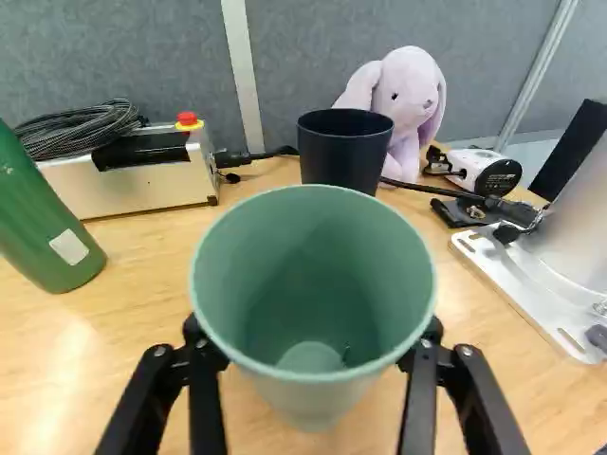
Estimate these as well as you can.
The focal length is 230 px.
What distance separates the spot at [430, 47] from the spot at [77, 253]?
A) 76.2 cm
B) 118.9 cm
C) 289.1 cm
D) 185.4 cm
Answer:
A
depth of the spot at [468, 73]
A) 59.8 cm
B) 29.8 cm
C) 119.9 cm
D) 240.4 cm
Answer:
A
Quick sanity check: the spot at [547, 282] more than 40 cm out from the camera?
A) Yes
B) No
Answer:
B
